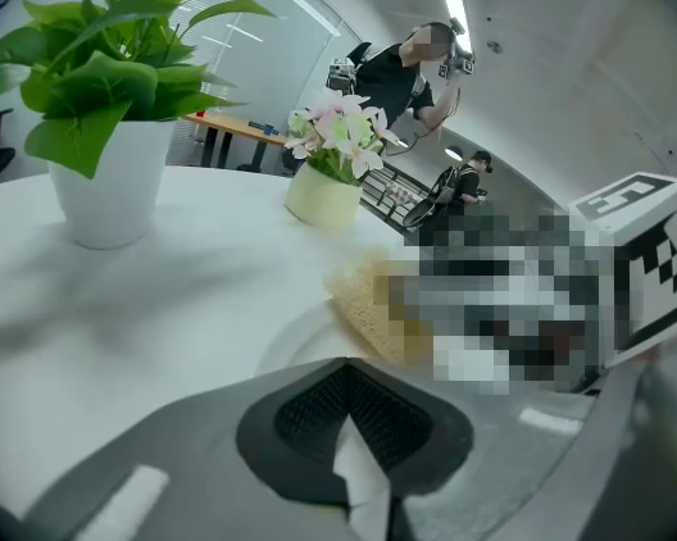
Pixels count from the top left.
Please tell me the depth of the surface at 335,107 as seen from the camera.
approx. 7.3 in
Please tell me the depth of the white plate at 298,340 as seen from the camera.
approx. 5.2 in
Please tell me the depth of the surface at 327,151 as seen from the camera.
approx. 8.4 in
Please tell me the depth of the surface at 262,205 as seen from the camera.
approx. 10.3 in
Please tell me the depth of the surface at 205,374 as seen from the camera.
approx. 3.4 in
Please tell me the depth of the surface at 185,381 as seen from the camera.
approx. 3.1 in
